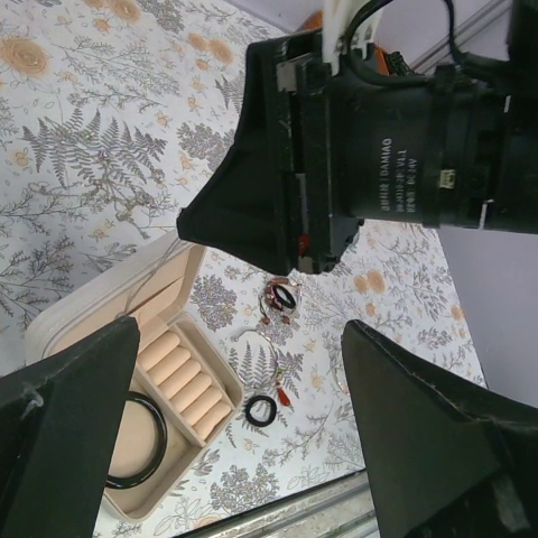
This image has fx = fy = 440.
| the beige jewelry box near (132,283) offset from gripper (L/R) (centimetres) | left: 7.0 |
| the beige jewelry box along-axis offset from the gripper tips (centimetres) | 9.9 |
